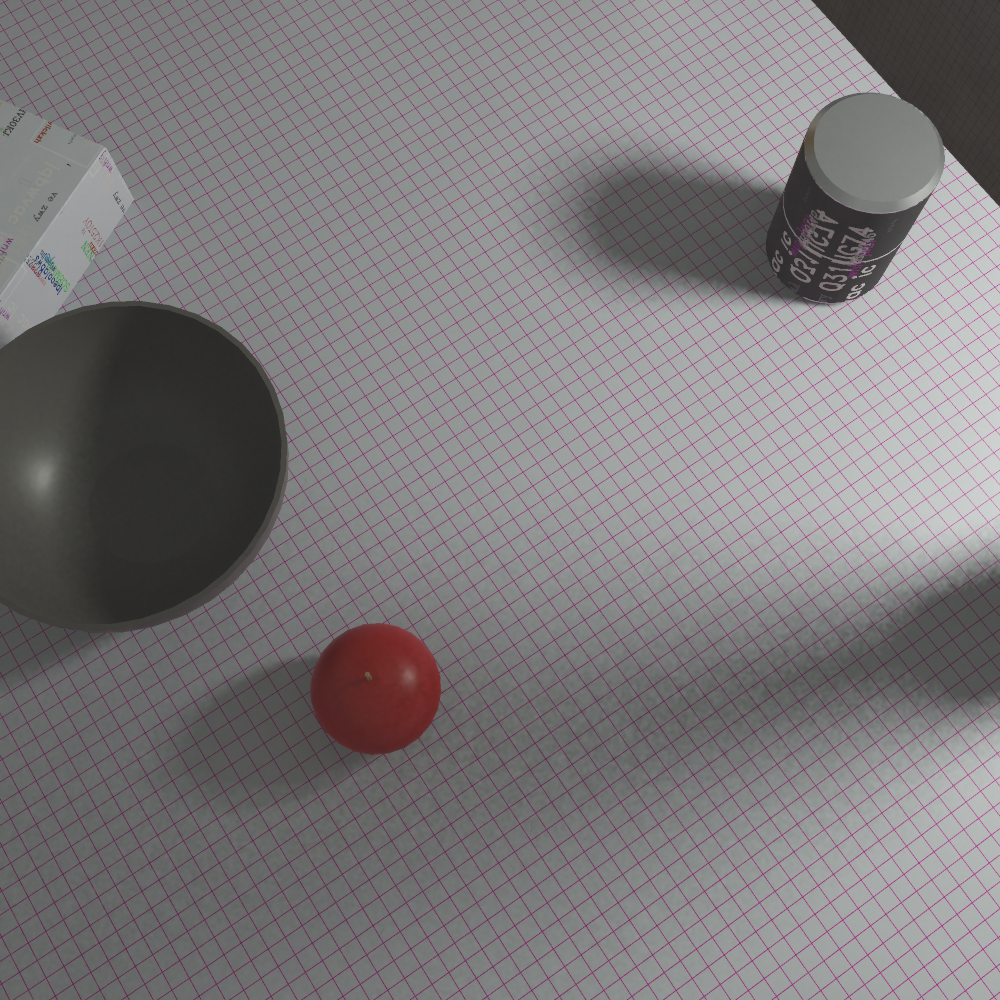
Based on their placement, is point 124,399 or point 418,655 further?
point 124,399

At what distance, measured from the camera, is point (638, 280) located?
0.74 meters

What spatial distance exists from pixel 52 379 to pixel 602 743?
36.3 cm

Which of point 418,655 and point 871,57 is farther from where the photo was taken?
point 871,57

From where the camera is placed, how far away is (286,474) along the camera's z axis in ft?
2.05

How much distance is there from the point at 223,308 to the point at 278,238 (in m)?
0.06

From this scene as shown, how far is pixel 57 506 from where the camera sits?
68.5 centimetres

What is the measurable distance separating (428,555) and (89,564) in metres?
0.19

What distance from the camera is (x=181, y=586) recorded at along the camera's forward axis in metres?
0.67

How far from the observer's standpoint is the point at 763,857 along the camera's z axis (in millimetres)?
633

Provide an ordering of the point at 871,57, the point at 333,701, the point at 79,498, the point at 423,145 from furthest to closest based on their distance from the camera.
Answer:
the point at 871,57, the point at 423,145, the point at 79,498, the point at 333,701

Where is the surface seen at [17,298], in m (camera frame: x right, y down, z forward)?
(-0.274, -0.115, 0.690)

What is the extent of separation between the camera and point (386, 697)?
60.0 centimetres

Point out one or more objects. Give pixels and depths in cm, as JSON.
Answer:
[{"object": "can", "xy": [853, 196], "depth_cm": 62.9}]

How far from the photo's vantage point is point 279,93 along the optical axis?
2.563ft

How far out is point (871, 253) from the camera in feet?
2.20

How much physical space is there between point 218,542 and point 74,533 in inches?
3.23

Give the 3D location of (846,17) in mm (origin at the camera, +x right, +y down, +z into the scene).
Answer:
(321, -447, 1122)
